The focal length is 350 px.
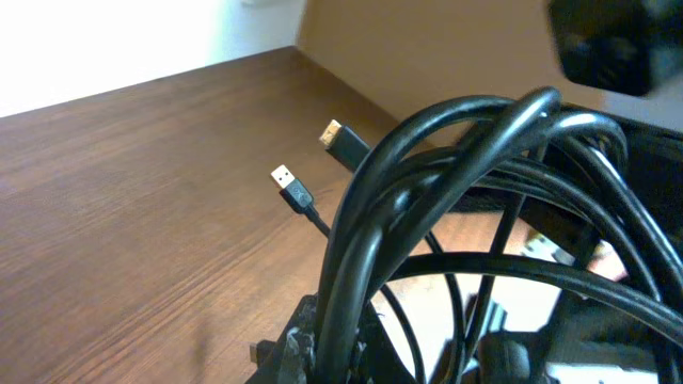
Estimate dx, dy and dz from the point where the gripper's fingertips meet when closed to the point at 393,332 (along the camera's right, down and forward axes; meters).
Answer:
(0.076, 0.173, 0.417)

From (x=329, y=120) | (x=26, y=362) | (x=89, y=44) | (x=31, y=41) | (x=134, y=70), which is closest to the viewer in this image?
(x=26, y=362)

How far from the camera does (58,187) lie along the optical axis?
47.6cm

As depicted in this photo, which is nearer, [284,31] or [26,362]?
[26,362]

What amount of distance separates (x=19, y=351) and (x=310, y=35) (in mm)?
911

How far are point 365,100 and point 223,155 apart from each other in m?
0.467

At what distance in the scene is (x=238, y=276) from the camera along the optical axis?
19.08 inches

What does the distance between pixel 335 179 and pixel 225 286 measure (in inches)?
12.09

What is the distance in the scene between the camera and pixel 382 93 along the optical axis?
3.091 feet

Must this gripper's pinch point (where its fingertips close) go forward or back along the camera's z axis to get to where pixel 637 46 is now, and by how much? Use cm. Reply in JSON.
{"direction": "forward", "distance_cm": 2.9}

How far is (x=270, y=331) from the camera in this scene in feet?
1.482

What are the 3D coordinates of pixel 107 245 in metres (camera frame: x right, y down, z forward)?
(-0.307, 0.069, 0.448)

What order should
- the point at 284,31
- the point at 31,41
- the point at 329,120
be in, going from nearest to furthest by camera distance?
1. the point at 31,41
2. the point at 329,120
3. the point at 284,31

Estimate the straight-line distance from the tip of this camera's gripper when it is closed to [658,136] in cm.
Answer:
13.9

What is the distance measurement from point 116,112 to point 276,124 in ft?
0.959

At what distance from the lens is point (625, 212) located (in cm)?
10.3

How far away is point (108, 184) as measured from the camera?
0.508 m

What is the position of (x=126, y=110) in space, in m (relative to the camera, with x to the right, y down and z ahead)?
(-0.387, -0.148, 0.616)

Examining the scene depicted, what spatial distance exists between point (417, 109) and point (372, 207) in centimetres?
87.3

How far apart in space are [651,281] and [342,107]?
0.829 meters

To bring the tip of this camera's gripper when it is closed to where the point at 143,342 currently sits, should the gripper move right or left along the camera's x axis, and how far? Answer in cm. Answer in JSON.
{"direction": "left", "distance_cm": 22.6}

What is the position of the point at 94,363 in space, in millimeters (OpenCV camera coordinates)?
(-263, 181, 364)

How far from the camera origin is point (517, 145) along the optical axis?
89 mm

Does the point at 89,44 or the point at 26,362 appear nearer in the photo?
the point at 26,362

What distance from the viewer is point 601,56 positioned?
13.9 centimetres

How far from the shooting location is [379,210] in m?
0.088

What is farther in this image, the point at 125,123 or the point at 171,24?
the point at 171,24
